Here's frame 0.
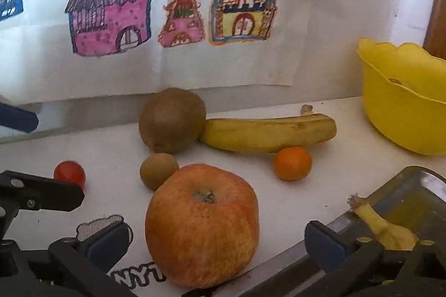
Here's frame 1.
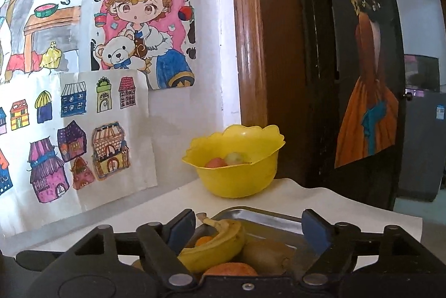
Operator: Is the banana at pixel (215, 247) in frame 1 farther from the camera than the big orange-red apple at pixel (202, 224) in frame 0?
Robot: yep
